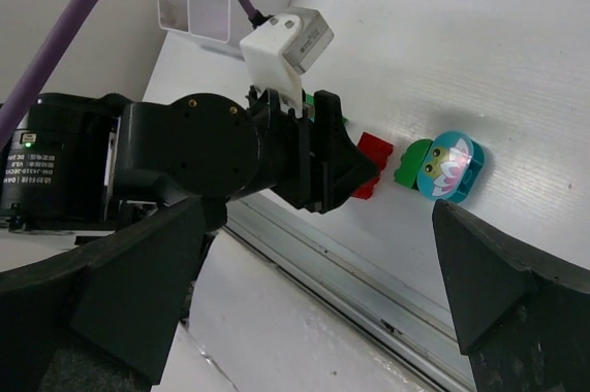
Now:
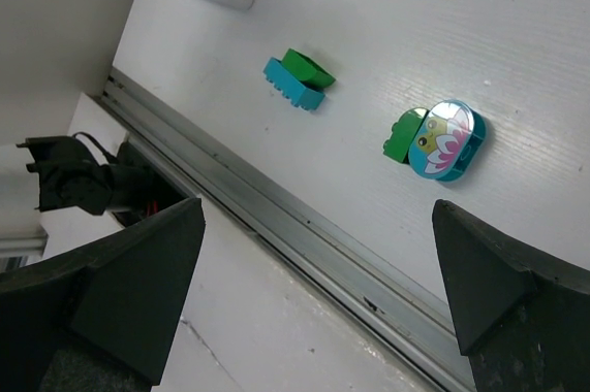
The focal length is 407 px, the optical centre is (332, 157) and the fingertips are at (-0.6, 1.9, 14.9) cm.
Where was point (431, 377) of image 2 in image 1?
[449, 391]
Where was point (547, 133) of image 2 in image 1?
[538, 156]
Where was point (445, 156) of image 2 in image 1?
[450, 180]
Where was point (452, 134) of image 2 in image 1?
[454, 160]
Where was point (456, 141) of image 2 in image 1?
[458, 167]
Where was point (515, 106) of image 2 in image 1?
[508, 135]
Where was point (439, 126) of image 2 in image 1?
[443, 154]
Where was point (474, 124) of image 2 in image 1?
[474, 151]
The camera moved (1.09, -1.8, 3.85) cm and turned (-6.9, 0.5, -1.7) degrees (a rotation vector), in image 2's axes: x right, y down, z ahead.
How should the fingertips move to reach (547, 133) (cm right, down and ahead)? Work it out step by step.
In image 1: (538, 156)
Lens distortion: small
With the camera's turn undone = (538, 156) rotated by (6.9, -0.5, 1.7) degrees = (536, 113)
Disparity in y = 113 - 133 = -20 px
Pixels from centre = 113 - 157 = -44 px
Depth = (focal length × move down - pixels from centre × move ahead) / disparity = (407 × (-1.8) - (-44) × 3.85) / (-20) = (-732.6 - (-169.4)) / (-20) = -563.2 / (-20) = 28.2 cm
Right of the camera = (x - centre x) × depth / focal length = (547 - 332) × 28.2 / 407 = 14.9 cm
Down from the camera = (y - centre y) × depth / focal length = (133 - 157) × 28.2 / 407 = -1.7 cm
From the fingertips = (right, down, depth) - fingertips = (14.9, -1.7, 28.2) - (-0.6, 1.9, 14.9) = (15.5, -3.6, 13.3) cm
Would the fingertips close on that exact spot? no
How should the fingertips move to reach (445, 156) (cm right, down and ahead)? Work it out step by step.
In image 1: (450, 180)
Lens distortion: small
With the camera's turn undone = (450, 180) rotated by (6.9, -0.5, 1.7) degrees = (446, 134)
Disparity in y = 134 - 156 = -22 px
Pixels from centre = 134 - 157 = -23 px
Depth = (focal length × move down - pixels from centre × move ahead) / disparity = (407 × (-1.8) - (-23) × 3.85) / (-22) = (-732.6 - (-88.55)) / (-22) = -644.05 / (-22) = 29.3 cm
Right of the camera = (x - centre x) × depth / focal length = (445 - 332) × 29.3 / 407 = 8.1 cm
Down from the camera = (y - centre y) × depth / focal length = (156 - 157) × 29.3 / 407 = -0.1 cm
From the fingertips = (right, down, depth) - fingertips = (8.1, -0.1, 29.3) - (-0.6, 1.9, 14.9) = (8.7, -2.0, 14.4) cm
Would the fingertips close on that exact spot? no
